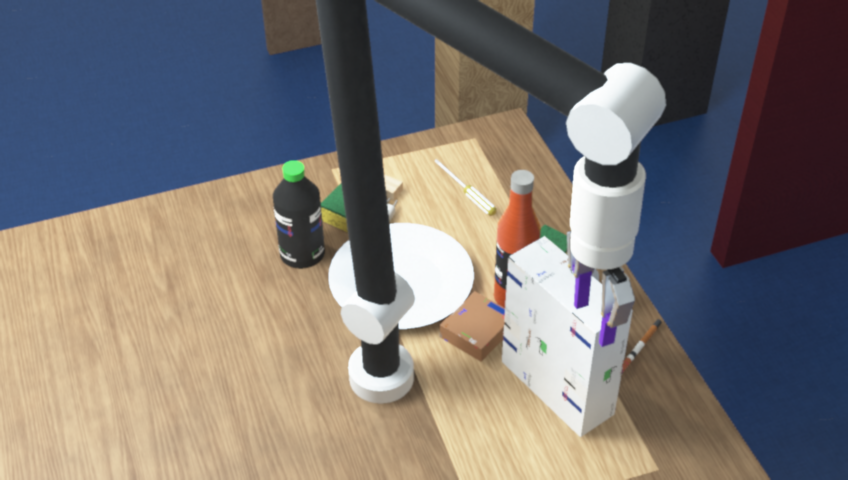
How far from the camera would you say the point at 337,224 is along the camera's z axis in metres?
1.862

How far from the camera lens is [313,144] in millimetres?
3412

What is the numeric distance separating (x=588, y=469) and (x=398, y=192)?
22.65 inches

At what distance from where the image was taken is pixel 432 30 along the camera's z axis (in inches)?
45.93

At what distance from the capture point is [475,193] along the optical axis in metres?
1.900

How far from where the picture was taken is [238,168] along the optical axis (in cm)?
334.1

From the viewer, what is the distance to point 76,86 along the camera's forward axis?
3605 mm

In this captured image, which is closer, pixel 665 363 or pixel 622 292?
pixel 622 292

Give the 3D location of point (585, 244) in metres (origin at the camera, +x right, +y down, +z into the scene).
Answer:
(0.163, 0.005, 1.221)

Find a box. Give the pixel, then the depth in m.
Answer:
(475,326), 1.690 m

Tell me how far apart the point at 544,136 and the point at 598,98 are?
234.6cm

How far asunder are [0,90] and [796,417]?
2.415m

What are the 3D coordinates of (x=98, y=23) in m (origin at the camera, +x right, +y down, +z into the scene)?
(-1.029, -0.684, 3.833)

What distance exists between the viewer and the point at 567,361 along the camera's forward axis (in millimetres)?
1528

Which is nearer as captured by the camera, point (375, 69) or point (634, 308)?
point (634, 308)

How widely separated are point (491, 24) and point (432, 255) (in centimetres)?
71.4

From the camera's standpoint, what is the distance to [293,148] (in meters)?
3.400

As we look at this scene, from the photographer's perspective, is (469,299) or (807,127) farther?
(807,127)
